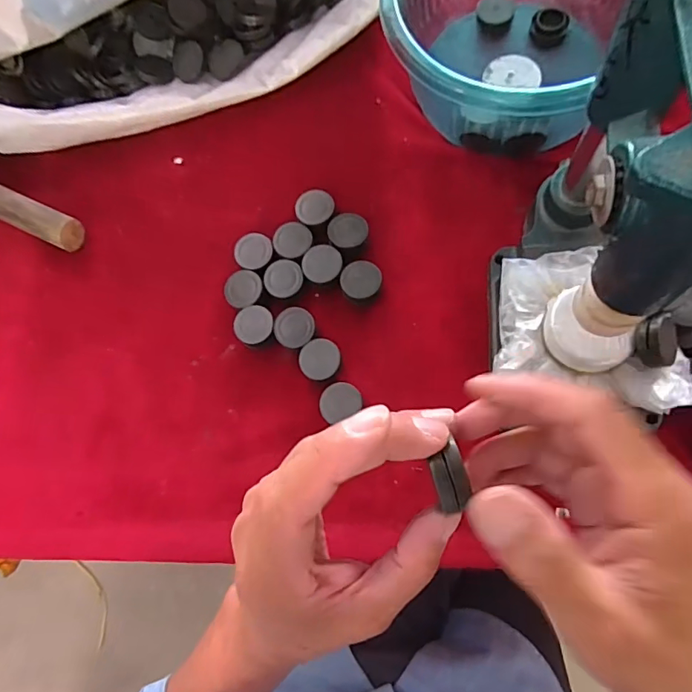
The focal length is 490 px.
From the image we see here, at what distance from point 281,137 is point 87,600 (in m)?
1.03

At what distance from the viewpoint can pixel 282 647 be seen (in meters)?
0.20

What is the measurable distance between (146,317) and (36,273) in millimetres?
111

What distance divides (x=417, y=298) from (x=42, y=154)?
15.16 inches

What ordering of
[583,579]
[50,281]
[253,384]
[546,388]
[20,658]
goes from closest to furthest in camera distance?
[583,579] → [546,388] → [253,384] → [50,281] → [20,658]

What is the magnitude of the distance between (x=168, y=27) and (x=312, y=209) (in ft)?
0.71

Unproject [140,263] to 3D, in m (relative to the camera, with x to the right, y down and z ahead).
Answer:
(-0.188, -0.073, 0.456)

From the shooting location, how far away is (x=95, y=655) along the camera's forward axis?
0.96 meters

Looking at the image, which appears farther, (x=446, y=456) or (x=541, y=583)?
(x=446, y=456)

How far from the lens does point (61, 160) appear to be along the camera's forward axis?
0.49 m

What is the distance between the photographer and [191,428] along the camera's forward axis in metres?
0.40

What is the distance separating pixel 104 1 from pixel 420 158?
0.29 m

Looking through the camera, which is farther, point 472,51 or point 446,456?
point 472,51

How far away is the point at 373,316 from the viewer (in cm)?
40.2

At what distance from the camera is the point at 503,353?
0.35m

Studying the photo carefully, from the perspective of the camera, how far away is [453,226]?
0.42 m

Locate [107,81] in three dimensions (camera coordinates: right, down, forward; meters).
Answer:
(-0.219, -0.239, 0.478)

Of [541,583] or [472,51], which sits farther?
[472,51]

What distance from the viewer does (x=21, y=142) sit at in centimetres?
46.4

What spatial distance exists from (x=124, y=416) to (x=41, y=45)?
326 mm

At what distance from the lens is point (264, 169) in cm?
46.3

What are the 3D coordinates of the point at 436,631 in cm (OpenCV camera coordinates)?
(9.0, 28.2, 45.0)

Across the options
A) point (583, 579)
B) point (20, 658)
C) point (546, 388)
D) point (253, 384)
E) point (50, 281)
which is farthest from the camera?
point (20, 658)
